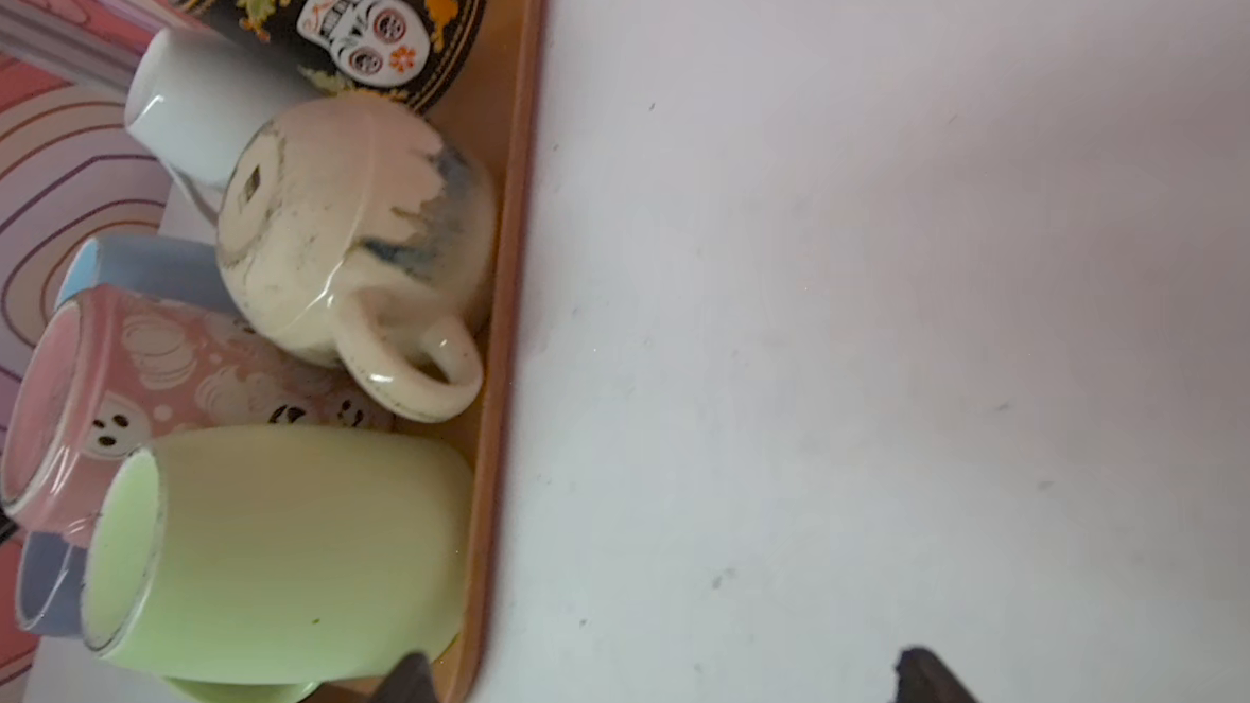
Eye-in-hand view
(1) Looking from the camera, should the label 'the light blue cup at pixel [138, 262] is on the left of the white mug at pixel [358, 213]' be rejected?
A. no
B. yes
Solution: A
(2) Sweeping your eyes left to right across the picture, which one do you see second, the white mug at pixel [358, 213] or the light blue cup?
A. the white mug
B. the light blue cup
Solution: A
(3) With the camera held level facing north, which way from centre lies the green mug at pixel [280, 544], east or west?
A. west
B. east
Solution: A
